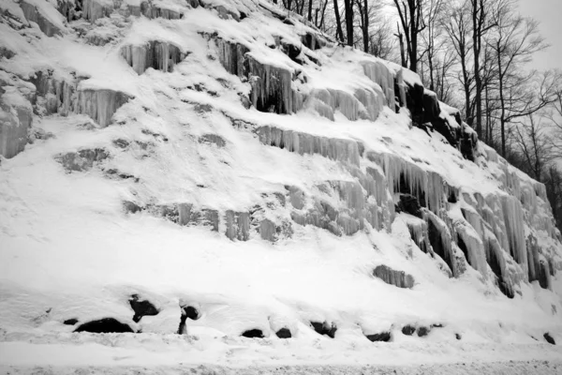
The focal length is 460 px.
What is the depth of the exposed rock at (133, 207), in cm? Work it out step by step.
Endpoints: (122, 204), (142, 208)
True size ~ 39.9 cm
Size in the image = sqrt((142 - 122)**2 + (208 - 204)**2) = 20 px
Depth = focal length * true size / size in the image = 460 * 39.9 / 20 = 917.7 cm
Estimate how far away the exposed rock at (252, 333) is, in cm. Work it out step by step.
Endpoints: (241, 334), (263, 334)
True size ~ 36.6 cm
Size in the image = 263 - 241 = 22 px
Depth = focal length * true size / size in the image = 460 * 36.6 / 22 = 765.3 cm
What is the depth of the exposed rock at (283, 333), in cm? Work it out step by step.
Endpoints: (275, 333), (291, 333)
True size ~ 27.3 cm
Size in the image = 291 - 275 = 16 px
Depth = focal length * true size / size in the image = 460 * 27.3 / 16 = 784.9 cm
